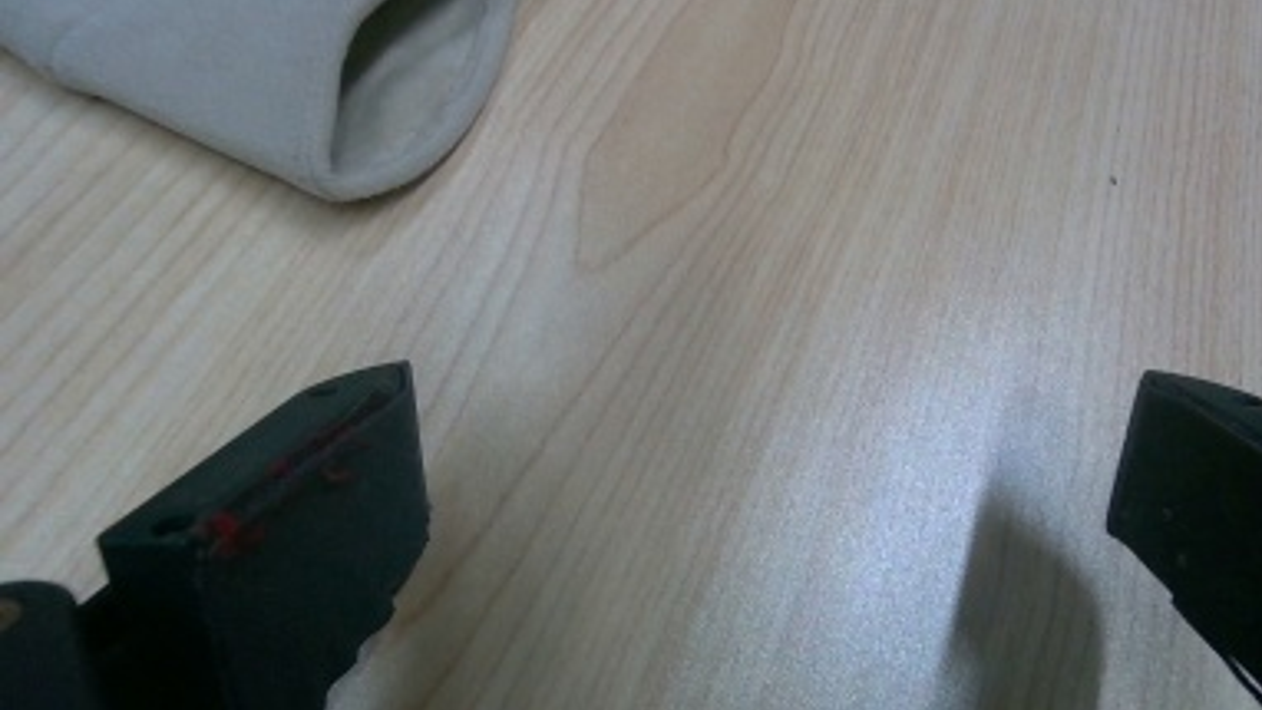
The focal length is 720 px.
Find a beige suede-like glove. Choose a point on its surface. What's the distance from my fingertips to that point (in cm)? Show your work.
Where the fingertips would meet: pixel (765, 411), depth ~ 11.2 cm
Beige suede-like glove: pixel (318, 71), depth ~ 11.2 cm
Ahead = object depth - fingertip depth = 11.2 - 11.2 = 0.0 cm
Right of the fingertips ~ -7.1 cm
Down from the fingertips ~ -5.4 cm
Straight-line distance = sqrt(ahead**2 + right**2 + down**2) = sqrt(0.0**2 + (-7.1)**2 + (-5.4)**2) = 8.9 cm
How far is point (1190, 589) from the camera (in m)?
0.076
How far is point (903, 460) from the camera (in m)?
0.105
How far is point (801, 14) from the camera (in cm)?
14.8
